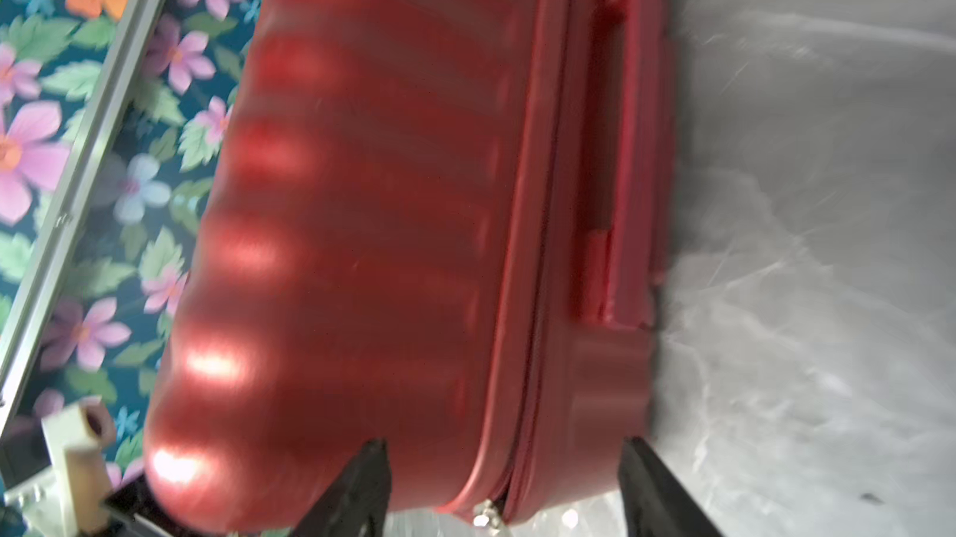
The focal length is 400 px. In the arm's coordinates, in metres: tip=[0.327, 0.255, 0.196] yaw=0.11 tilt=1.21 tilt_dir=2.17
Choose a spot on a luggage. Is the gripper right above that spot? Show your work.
Luggage: at (417, 295)
Going straight down, the gripper lands at: (787, 456)
Gap right in the picture ≈ -0.052 m
Gap up in the picture ≈ 0.053 m
Picture right, in the arm's axes = (cos(yaw), sin(yaw)) = (cos(0.11), sin(0.11)) = (0.994, 0.110)
Picture up, in the arm's axes = (-sin(yaw), cos(yaw)) = (-0.110, 0.994)
Move = gap right * picture right + gap up * picture up = -0.052 * (0.994, 0.110) + 0.053 * (-0.110, 0.994) = (-0.058, 0.047) m
Goal = tip + move = (0.327, 0.255) + (-0.058, 0.047) = (0.269, 0.302) m
Length of the move = sqrt((-0.058)^2 + 0.047^2) = 0.075 m
Lined up (within 0.02 m)? 0.075 >= 0.02, so no
